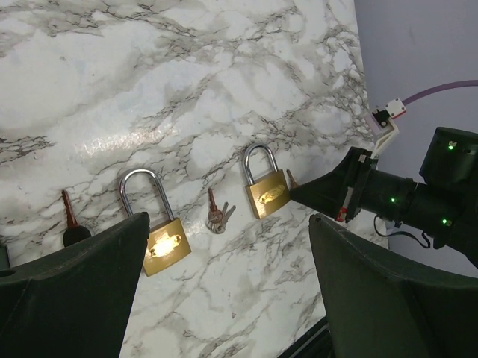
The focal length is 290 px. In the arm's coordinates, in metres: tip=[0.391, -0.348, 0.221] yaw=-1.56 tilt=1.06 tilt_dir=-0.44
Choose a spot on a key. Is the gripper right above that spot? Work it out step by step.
Key: pixel (77, 233)
Where the gripper would land: (120, 205)
Offset right in the picture ≈ -0.042 m
Offset up in the picture ≈ -0.025 m
Picture right, in the arm's axes = (cos(yaw), sin(yaw)) = (cos(-1.56), sin(-1.56)) = (0.011, -1.000)
Picture up, in the arm's axes = (-sin(yaw), cos(yaw)) = (1.000, 0.011)
Move = offset right × picture right + offset up × picture up = -0.042 × (0.011, -1.000) + (-0.025) × (1.000, 0.011) = (-0.025, 0.042) m
Goal = tip + move = (0.391, -0.348) + (-0.025, 0.042) = (0.366, -0.306) m
Length of the move = √((-0.025)² + 0.042²) = 0.049 m
Lined up (within 0.02 m)? 0.049 ≥ 0.02, so no
